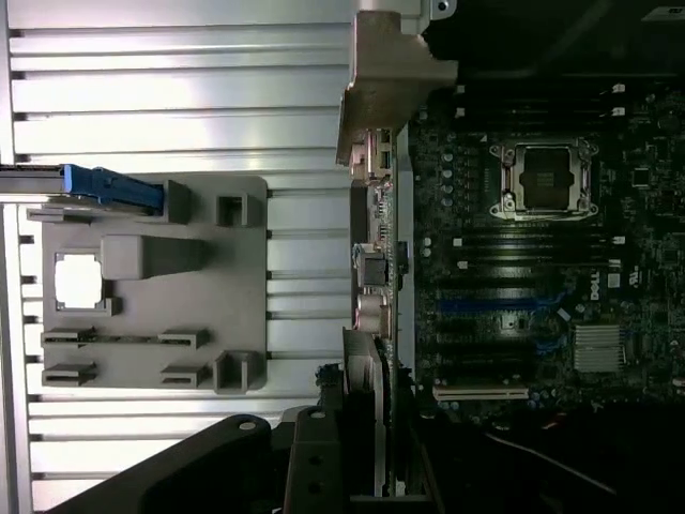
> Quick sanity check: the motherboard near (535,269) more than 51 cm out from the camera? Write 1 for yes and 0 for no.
0
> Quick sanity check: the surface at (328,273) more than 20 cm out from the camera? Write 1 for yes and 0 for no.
1
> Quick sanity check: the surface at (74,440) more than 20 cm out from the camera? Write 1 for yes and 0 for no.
1
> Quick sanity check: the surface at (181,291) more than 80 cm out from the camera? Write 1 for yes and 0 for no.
0
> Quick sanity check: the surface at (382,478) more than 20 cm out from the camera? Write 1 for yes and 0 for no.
0
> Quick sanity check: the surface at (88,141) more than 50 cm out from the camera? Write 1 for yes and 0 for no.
0
